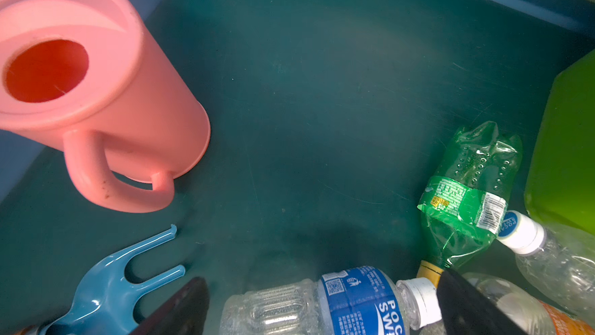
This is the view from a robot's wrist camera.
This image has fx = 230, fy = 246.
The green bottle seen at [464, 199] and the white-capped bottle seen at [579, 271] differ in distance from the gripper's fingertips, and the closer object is the green bottle.
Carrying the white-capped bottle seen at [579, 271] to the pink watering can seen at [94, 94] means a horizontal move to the left in the frame.
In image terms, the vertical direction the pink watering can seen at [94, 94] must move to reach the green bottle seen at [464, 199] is down.
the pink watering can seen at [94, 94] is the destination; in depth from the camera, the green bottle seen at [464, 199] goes closer
